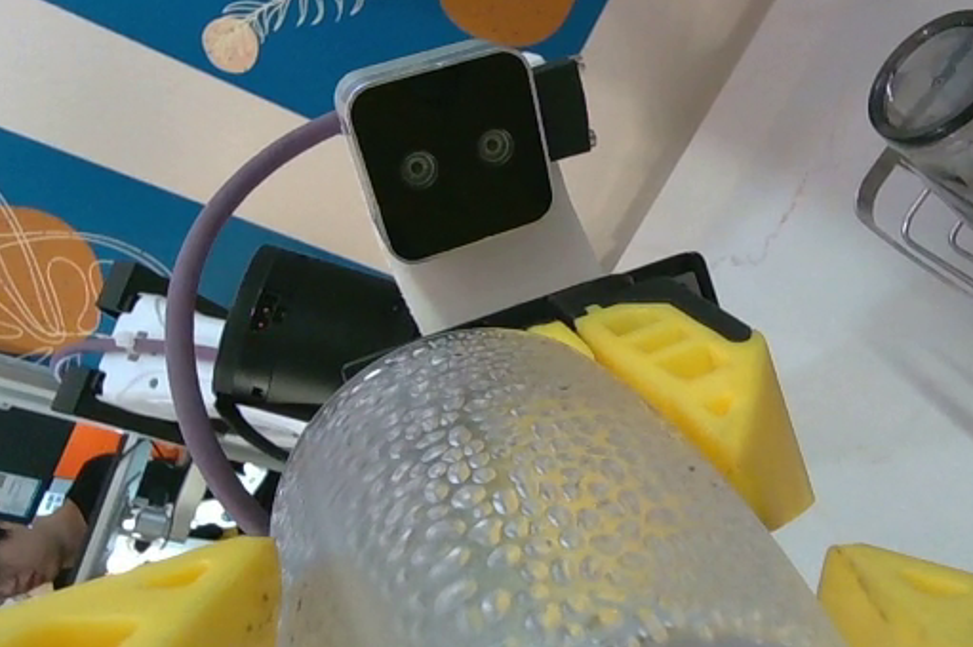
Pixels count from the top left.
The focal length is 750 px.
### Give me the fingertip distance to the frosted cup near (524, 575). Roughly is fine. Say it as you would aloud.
one inch

